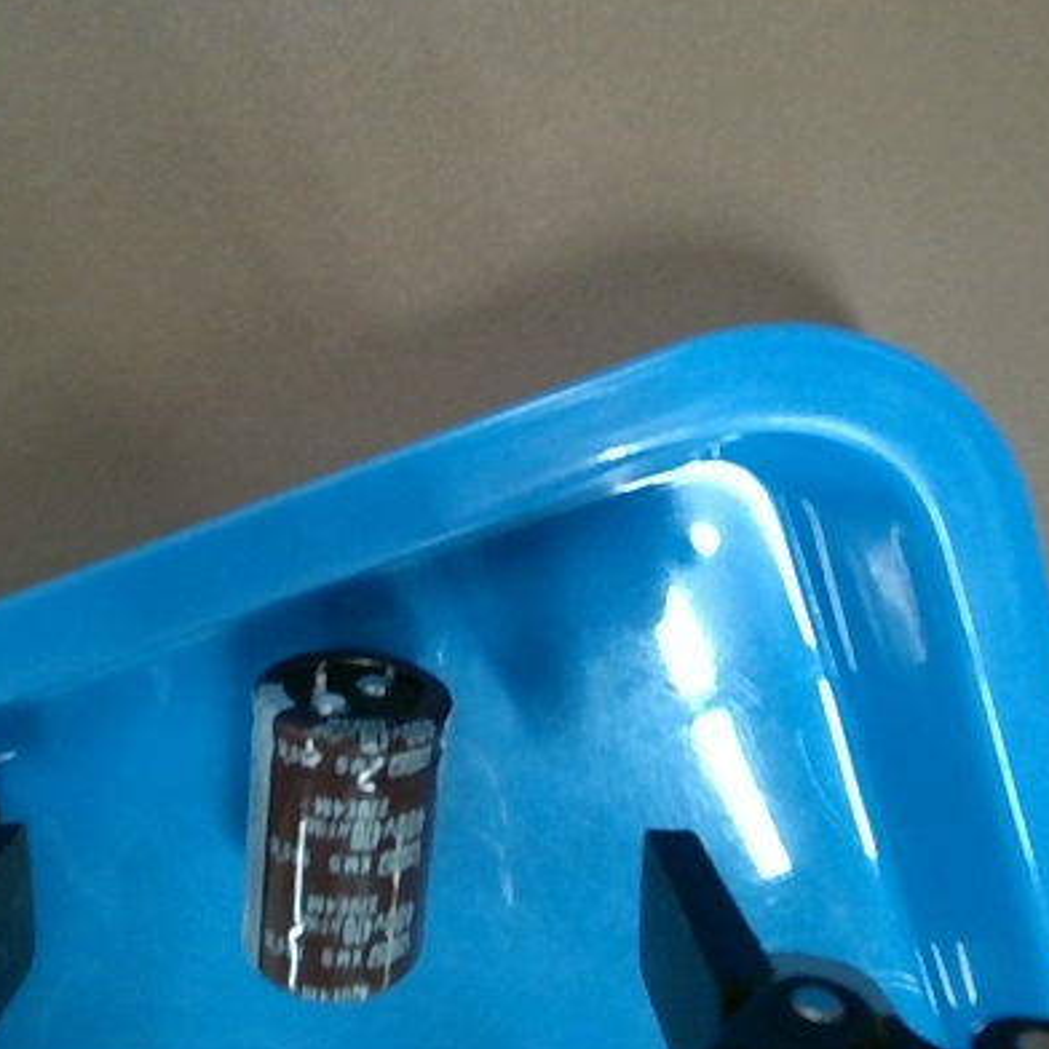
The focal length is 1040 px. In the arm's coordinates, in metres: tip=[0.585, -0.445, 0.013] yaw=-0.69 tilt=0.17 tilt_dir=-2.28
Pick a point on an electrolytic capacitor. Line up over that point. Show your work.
Electrolytic capacitor: at (343, 817)
Going straight down, the gripper lands at: (336, 885)
Offset right in the image ≈ 0.003 m
Offset up in the image ≈ 0.021 m
Image right, in the arm's axes = (cos(yaw), sin(yaw)) = (cos(-0.69), sin(-0.69)) = (0.771, -0.637)
Image up, in the arm's axes = (-sin(yaw), cos(yaw)) = (0.637, 0.771)
Move = offset right × image right + offset up × image up = 0.003 × (0.771, -0.637) + 0.021 × (0.637, 0.771) = (0.016, 0.014) m
New position = tip + move = (0.585, -0.445) + (0.016, 0.014) = (0.601, -0.431) m
Length of the move = √(0.016² + 0.014²) = 0.021 m
Lined up before the move (within 0.02 m)? 0.021 ≥ 0.02, so no
